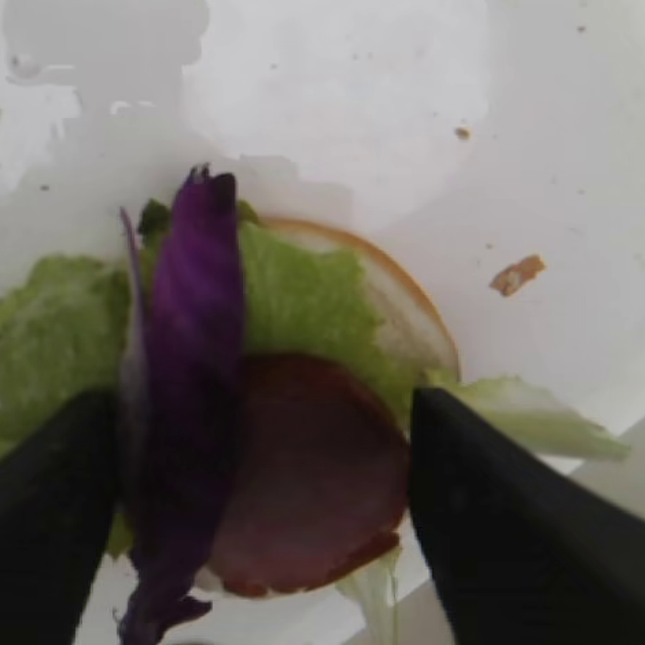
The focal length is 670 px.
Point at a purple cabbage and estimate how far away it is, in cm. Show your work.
Location: (185, 467)
Edges: (148, 404), (237, 411)
Size in the image = √((237 − 148)² + (411 − 404)²) = 89 px
True size ≈ 1.6 cm
Depth = focal length × true size ÷ size in the image = 670 × 1.6 ÷ 89 = 12.0 cm
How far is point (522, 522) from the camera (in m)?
0.076
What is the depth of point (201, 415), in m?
0.115
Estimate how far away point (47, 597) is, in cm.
8.7
